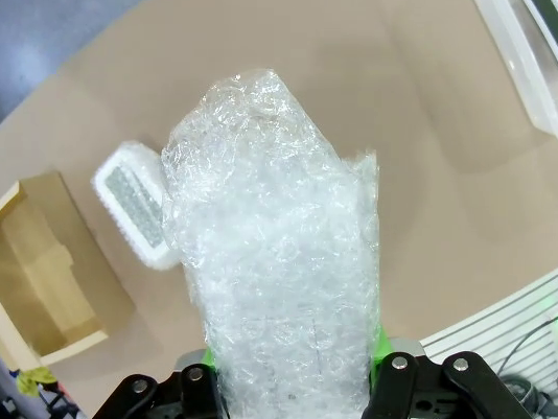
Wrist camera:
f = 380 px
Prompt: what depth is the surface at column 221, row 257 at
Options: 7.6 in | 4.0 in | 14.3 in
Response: 4.0 in

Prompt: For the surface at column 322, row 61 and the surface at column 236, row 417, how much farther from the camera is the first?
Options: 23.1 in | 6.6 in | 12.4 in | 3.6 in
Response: 12.4 in

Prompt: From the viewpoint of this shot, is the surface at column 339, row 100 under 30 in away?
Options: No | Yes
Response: Yes

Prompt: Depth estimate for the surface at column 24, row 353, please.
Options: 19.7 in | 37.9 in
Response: 19.7 in

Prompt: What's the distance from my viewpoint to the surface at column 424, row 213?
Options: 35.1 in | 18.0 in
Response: 18.0 in

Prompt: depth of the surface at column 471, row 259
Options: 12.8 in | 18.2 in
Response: 18.2 in

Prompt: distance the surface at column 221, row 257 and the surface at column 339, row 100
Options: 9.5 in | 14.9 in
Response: 14.9 in

